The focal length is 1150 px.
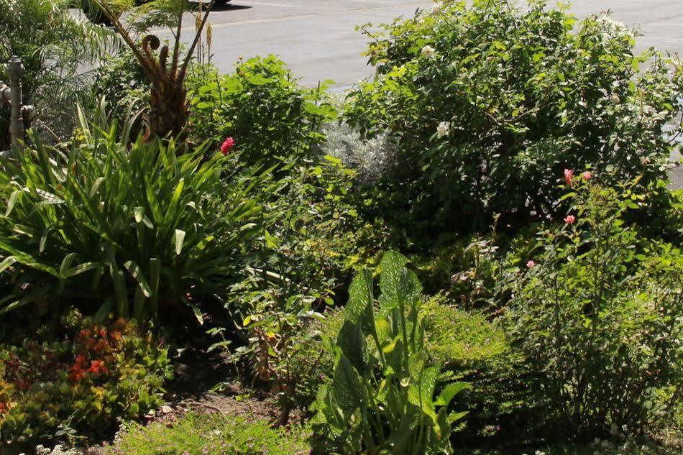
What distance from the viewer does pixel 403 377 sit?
3.66m

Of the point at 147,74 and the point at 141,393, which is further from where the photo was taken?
the point at 147,74

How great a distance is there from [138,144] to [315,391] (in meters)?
1.51

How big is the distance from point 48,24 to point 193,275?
2717mm

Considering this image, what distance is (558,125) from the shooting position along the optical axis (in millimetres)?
5764

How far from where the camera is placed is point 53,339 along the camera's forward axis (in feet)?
15.3

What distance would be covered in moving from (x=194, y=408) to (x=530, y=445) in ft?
4.16

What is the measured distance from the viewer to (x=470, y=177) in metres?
5.89

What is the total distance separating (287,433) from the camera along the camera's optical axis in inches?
159

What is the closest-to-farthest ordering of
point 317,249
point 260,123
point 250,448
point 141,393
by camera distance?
point 250,448 → point 141,393 → point 317,249 → point 260,123

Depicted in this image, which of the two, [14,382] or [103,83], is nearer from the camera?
[14,382]

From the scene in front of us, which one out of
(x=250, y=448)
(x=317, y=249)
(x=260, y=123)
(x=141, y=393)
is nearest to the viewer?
(x=250, y=448)

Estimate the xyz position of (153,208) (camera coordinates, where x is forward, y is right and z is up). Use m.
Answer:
(4.85, -0.79, 0.08)

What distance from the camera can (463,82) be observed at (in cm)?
582

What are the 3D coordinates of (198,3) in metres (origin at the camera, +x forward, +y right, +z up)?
(6.77, -0.85, 1.34)

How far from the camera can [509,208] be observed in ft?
19.1

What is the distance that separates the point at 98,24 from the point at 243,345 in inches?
122

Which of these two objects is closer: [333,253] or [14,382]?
[14,382]

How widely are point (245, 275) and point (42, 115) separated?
2269mm

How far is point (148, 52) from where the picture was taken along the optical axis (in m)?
6.08

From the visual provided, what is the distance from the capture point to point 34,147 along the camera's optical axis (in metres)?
5.79

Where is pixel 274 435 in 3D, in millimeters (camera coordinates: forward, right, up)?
(3812, -219, -676)

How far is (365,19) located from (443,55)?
15349 millimetres
